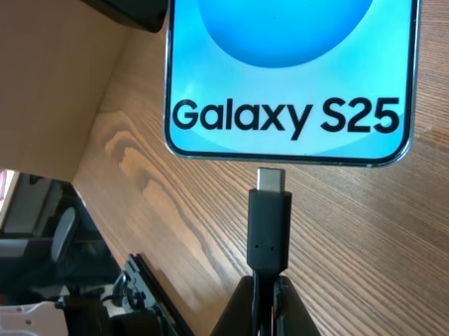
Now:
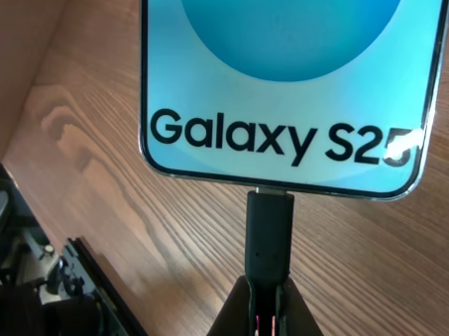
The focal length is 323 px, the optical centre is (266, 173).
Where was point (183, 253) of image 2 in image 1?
[237, 271]
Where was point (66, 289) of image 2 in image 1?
[130, 303]
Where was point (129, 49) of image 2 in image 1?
hidden
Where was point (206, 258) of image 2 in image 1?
hidden
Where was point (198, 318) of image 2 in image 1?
out of view
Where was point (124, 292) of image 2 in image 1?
[181, 307]
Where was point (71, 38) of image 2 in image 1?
[130, 68]
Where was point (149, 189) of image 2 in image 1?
[203, 209]
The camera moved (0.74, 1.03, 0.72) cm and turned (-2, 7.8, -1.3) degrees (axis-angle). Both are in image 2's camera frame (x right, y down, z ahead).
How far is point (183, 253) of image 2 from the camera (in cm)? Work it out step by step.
Match in image 1: (237, 271)
Lens distortion: small
With the camera's turn undone = (237, 271) rotated by (2, -7.8, 1.3) degrees = (190, 260)
Disparity in x = 190 - 183 = 7 px, too small to triangulate
Depth by eye ≈ 39.3 cm
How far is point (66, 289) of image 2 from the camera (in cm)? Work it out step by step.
Match in image 1: (130, 303)
Lens distortion: small
With the camera's turn undone = (130, 303) rotated by (2, -7.8, 1.3) degrees = (74, 295)
Disparity in x = 74 - 66 = 8 px, too small to triangulate
Depth by eye ≈ 45.0 cm
